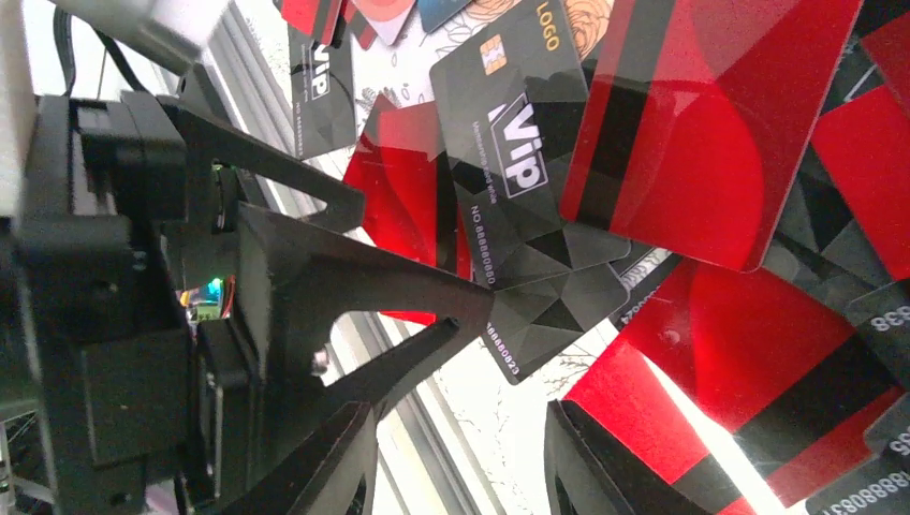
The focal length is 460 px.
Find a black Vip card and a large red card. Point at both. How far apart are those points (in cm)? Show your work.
Black Vip card: pixel (320, 63), depth ≈ 22.1 cm
Large red card: pixel (715, 67), depth ≈ 10.9 cm
Offset in the image plane ≈ 13.7 cm
Depth offset = 22.1 − 10.9 = 11.2 cm
Straight-line distance = √(offset in the image plane² + depth offset²) = √(13.7² + 11.2²) = 17.7 cm
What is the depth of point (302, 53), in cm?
23.1
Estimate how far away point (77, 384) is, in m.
0.076
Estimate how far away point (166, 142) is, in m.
0.107
